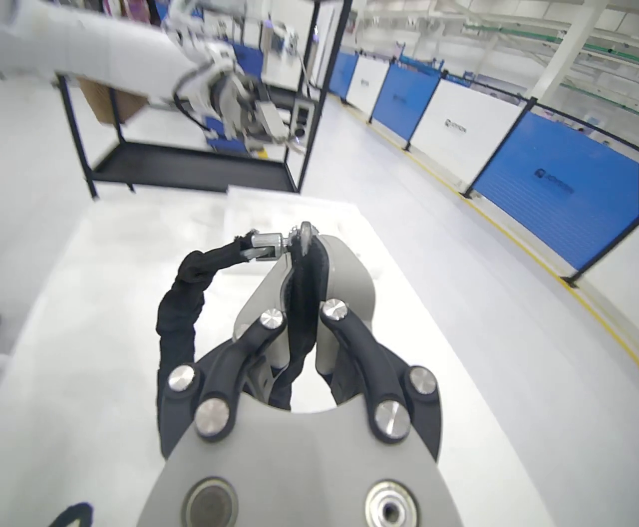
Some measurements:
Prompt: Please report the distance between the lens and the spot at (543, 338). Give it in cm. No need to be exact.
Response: approx. 142 centimetres

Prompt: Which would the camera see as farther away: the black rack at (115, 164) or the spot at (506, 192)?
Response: the spot at (506, 192)

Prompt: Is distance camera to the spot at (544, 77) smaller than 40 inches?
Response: no

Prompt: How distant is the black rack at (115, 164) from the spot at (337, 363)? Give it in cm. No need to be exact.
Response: approx. 110 centimetres

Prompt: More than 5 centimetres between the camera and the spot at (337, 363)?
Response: yes

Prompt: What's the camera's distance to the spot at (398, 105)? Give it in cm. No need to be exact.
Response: approx. 375 centimetres

